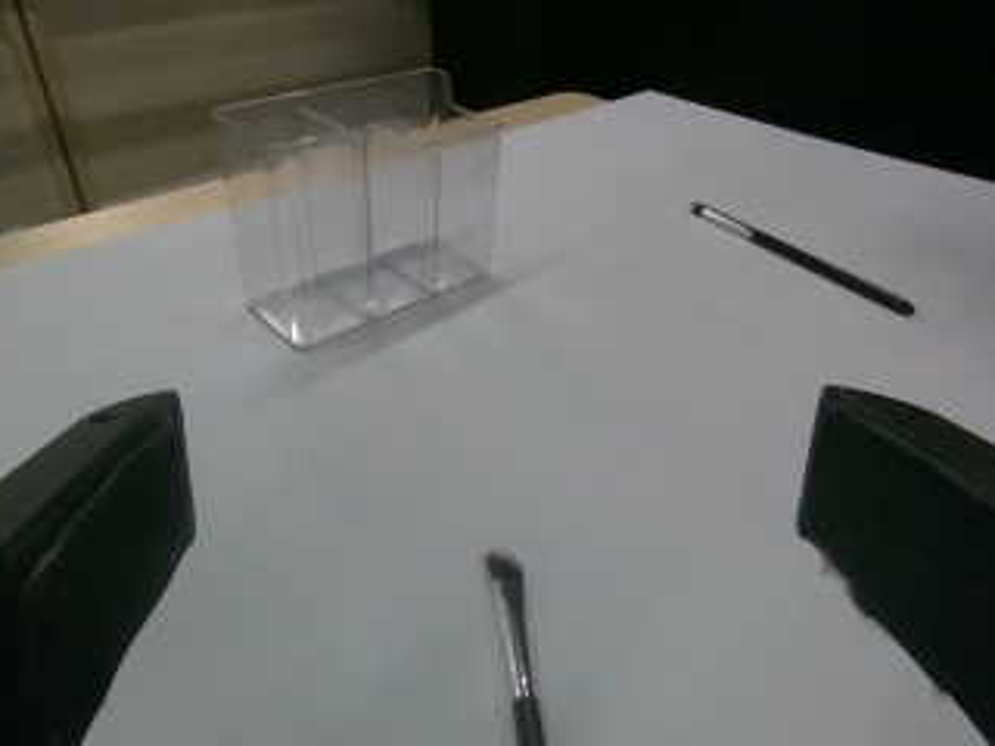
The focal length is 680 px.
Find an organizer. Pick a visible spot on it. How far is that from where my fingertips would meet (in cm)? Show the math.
Where the fingertips would meet: at (487, 418), depth ≈ 11.4 cm
Organizer: at (359, 160), depth ≈ 28.7 cm
Forward = object depth - fingertip depth = 28.7 - 11.4 = 17.3 cm
Right of the fingertips ≈ -4.0 cm
Down from the fingertips ≈ -9.8 cm
Total distance = √(forward² + right² + down²) = √(17.3² + (-4.0)² + (-9.8)²) = 20.3 cm
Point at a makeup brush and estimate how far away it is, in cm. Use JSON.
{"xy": [505, 567], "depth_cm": 23.0}
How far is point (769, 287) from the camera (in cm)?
38.0
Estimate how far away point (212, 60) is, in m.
1.48
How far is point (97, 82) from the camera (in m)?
1.34
